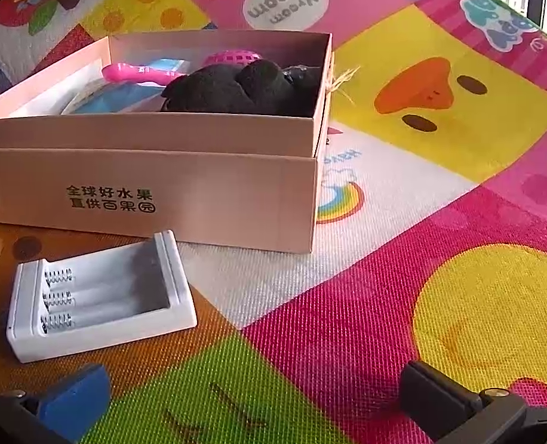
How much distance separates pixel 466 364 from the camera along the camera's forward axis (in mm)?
155

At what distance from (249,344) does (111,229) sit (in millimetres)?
103

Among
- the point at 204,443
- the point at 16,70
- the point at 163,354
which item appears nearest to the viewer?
the point at 204,443

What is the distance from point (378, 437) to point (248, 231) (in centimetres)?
11.2

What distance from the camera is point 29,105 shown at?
259mm

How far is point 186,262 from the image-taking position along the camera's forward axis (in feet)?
0.678

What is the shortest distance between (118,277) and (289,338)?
0.247 feet

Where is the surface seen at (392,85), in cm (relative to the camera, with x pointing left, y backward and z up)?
(-10.8, -38.4, 12.6)

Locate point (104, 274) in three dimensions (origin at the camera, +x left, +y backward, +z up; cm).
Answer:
(7.2, -18.0, -2.2)

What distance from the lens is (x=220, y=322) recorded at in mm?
176

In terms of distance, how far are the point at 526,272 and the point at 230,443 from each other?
0.542 ft

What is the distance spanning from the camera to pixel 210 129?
18.5 cm

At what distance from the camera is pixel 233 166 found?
0.191m

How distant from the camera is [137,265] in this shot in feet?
0.599

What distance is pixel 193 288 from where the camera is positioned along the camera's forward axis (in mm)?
193

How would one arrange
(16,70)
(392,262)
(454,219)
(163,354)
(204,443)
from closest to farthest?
(204,443), (163,354), (392,262), (454,219), (16,70)

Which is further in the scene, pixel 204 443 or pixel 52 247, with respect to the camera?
pixel 52 247

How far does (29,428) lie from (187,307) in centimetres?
9.5

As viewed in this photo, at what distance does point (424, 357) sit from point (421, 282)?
4.4 centimetres

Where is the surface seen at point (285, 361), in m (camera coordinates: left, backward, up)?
(-0.005, -0.159, -0.051)

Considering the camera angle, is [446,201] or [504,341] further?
[446,201]

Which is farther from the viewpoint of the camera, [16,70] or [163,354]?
[16,70]

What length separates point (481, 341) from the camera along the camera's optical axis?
165 millimetres
